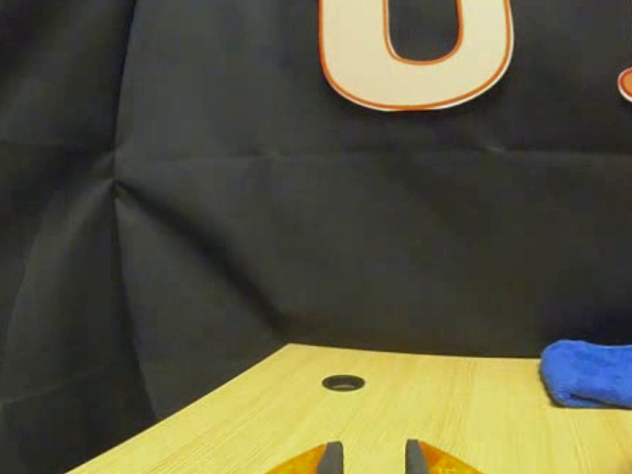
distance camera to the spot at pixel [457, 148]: 60.5 cm
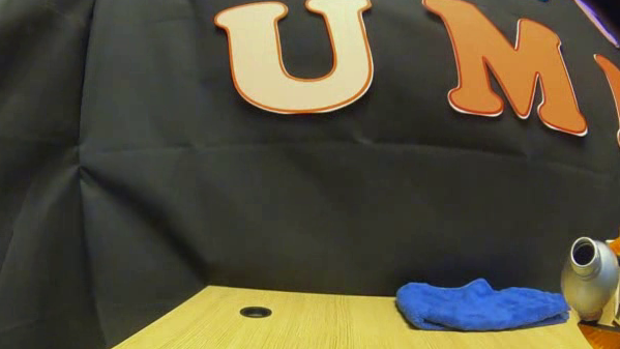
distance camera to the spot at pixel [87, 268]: 55.6 cm
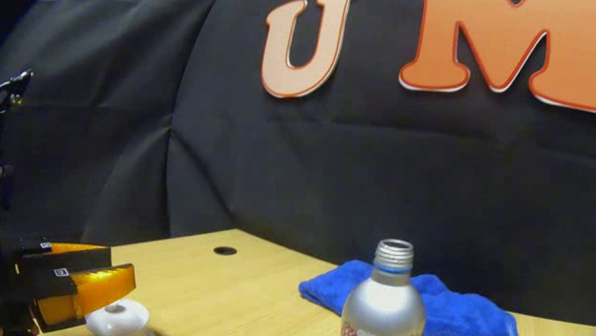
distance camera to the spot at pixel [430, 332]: 34.1 cm
